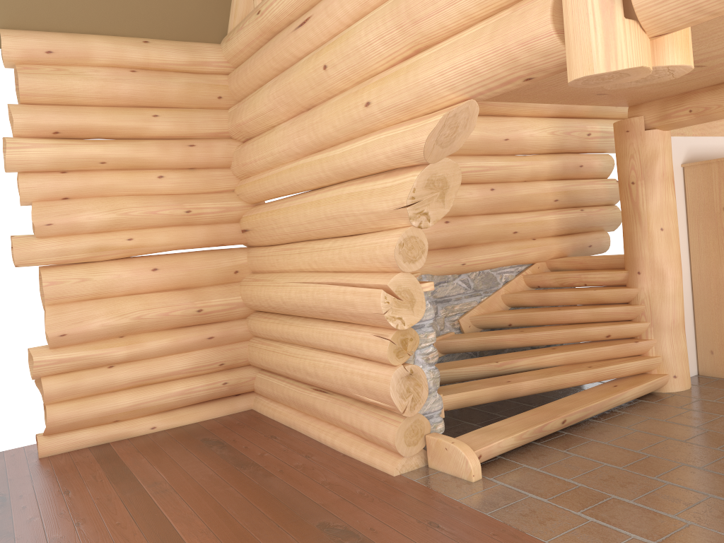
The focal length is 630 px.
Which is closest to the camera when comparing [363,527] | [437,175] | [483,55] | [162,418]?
[483,55]

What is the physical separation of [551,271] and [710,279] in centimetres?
172

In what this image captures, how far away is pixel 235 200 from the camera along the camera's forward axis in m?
7.50

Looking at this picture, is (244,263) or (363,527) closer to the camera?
(363,527)

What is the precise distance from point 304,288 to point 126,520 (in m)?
2.46

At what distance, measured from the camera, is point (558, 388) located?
6.12m

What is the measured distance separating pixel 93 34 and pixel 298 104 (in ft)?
8.44

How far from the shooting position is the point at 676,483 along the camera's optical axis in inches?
173

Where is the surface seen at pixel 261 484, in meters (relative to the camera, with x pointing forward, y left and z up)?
(5.15, 0.82, -1.75)

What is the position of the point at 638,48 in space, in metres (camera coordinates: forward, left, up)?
(2.96, -1.30, 1.05)

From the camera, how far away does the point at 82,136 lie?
21.9 feet

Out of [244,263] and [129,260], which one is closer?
[129,260]

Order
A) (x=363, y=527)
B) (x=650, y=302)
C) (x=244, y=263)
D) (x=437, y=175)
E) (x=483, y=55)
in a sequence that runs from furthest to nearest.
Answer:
(x=244, y=263), (x=650, y=302), (x=437, y=175), (x=363, y=527), (x=483, y=55)

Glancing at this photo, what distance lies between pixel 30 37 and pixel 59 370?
3.41 meters

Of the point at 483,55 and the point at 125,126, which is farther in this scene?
the point at 125,126

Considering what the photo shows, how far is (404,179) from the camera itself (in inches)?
187

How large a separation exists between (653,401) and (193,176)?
555cm

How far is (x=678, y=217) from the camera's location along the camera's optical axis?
702 cm

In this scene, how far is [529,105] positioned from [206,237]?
4.12m

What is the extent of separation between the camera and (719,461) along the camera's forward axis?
4.70 metres

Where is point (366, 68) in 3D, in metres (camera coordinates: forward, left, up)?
(4.95, -0.04, 1.60)

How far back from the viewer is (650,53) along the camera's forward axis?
3053 millimetres

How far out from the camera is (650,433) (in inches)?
214
